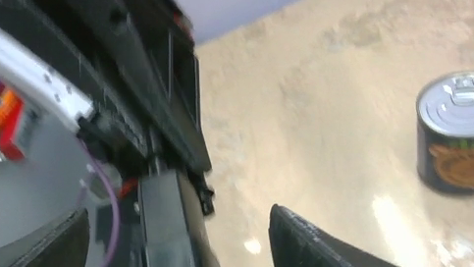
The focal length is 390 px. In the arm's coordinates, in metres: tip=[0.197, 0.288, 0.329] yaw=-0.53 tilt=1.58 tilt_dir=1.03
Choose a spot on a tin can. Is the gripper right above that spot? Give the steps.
Tin can: at (451, 106)
Spot straight below the gripper: (177, 213)
Gap right in the image ≈ 0.176 m
Gap up in the image ≈ 0.178 m
Image right, in the arm's axes = (cos(yaw), sin(yaw)) = (cos(-0.53), sin(-0.53)) = (0.863, -0.506)
Image up, in the arm's axes = (-sin(yaw), cos(yaw)) = (0.506, 0.863)
Move = gap right · image right + gap up · image up = 0.176 · (0.863, -0.506) + 0.178 · (0.506, 0.863) = (0.242, 0.065) m
New position = tip + move = (0.197, 0.288) + (0.242, 0.065) = (0.439, 0.353) m
Distance to move = √(0.242² + 0.065²) = 0.251 m
Lined up (within 0.02 m)? 0.251 ≥ 0.02, so no
